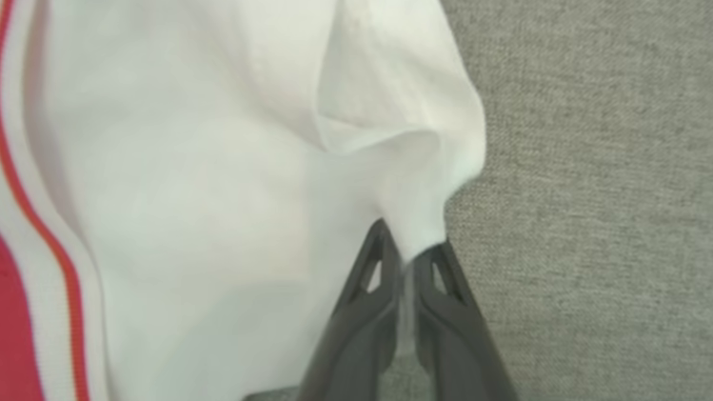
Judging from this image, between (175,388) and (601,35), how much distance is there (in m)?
0.13

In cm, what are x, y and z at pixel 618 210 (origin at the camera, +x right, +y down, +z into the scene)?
(6.4, 0.3, 10.9)

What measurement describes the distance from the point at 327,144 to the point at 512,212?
0.156 ft

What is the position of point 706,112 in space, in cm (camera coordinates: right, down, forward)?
(8.6, -2.1, 10.7)

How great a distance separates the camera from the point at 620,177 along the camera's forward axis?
0.11 m

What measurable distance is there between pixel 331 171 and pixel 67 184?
0.06 metres

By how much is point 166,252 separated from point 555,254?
0.09 meters

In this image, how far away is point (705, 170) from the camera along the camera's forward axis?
108 mm

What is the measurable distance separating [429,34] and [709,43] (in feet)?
0.23

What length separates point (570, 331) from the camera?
0.370ft

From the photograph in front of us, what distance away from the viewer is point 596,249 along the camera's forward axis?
110 mm

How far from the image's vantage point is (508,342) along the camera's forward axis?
0.372 ft

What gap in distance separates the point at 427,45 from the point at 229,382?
0.296 ft

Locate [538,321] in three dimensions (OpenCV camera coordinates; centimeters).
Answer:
(4.5, 3.0, 11.3)

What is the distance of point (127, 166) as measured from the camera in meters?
0.11

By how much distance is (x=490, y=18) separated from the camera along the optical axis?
0.11 m

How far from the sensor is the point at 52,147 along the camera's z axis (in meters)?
0.11

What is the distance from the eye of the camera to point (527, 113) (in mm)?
109
